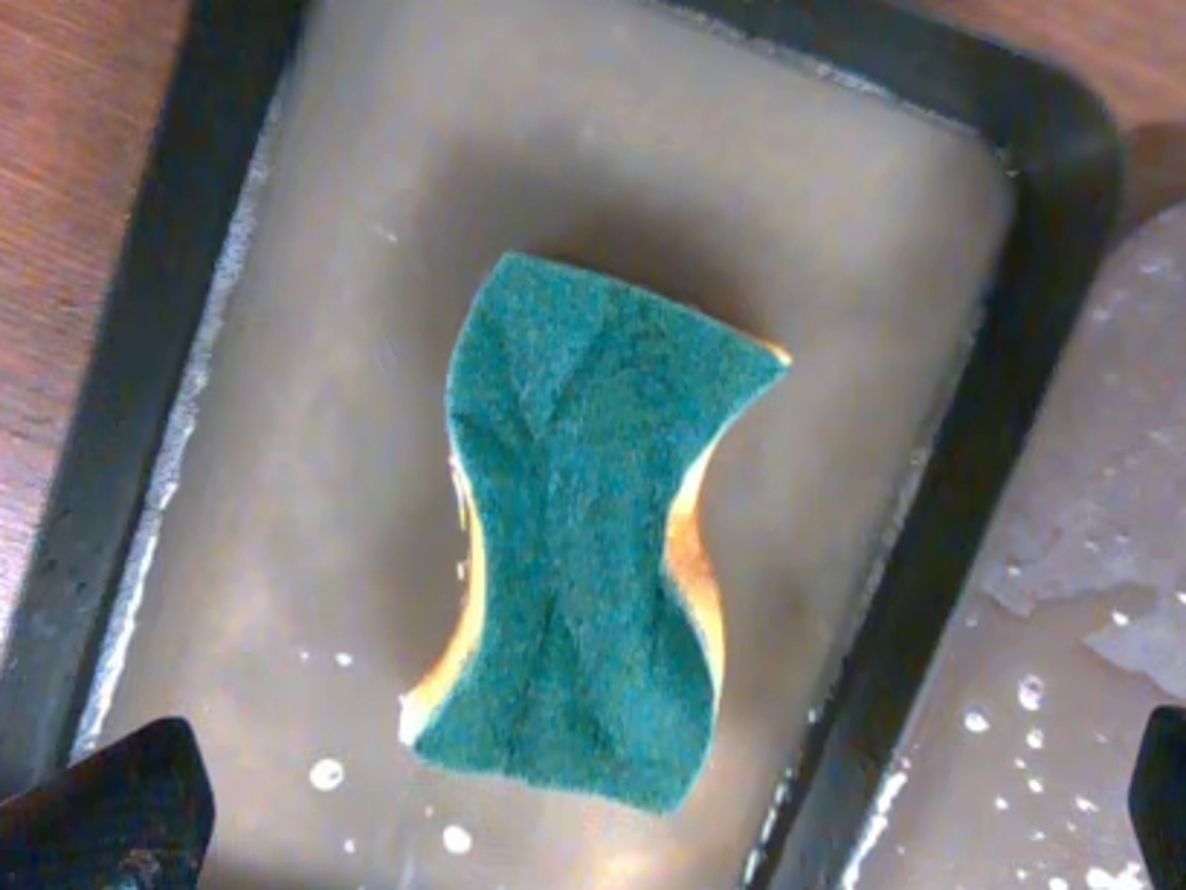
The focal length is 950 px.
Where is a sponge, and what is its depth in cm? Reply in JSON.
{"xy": [590, 537], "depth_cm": 20.9}
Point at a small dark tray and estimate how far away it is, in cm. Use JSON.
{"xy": [129, 407], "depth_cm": 21.1}
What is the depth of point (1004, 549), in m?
0.246
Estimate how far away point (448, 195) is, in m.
0.225
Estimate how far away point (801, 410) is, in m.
0.238
